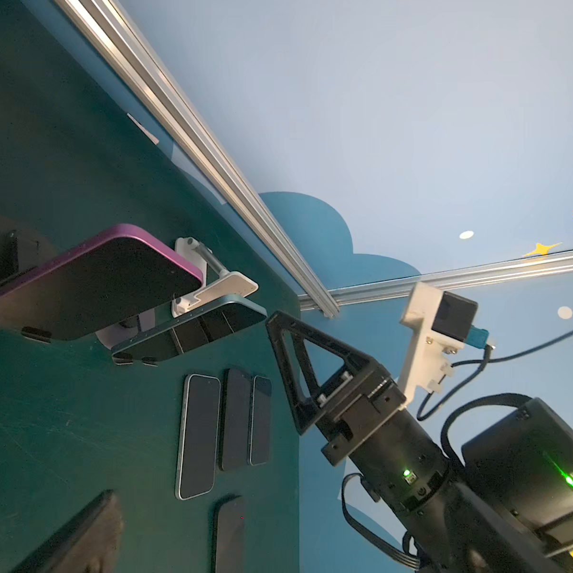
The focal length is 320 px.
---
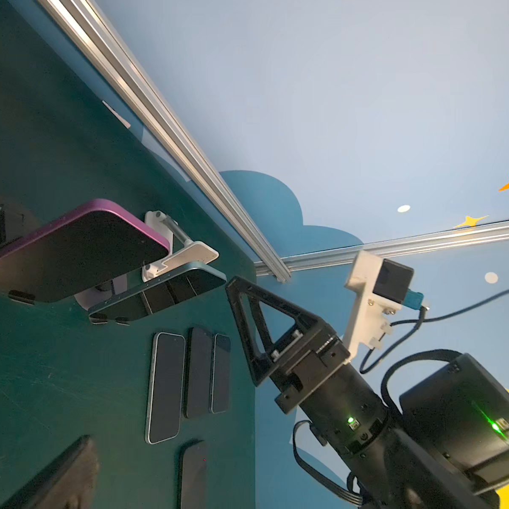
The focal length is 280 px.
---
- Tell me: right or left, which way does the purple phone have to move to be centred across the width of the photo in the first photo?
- Right
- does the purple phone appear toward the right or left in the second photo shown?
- Left
